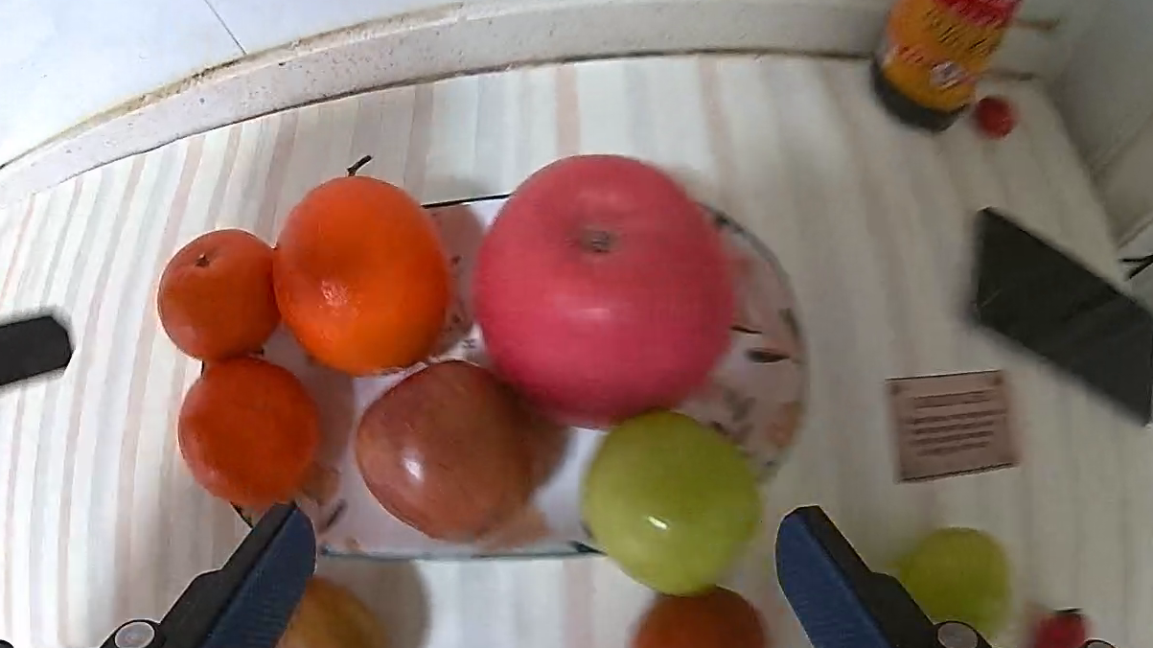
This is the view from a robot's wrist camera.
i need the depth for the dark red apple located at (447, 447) 194 mm
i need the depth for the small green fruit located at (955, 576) 174 mm
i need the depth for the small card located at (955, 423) 231 mm
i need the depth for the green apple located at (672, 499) 167 mm
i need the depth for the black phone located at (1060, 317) 229 mm
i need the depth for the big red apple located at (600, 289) 182 mm
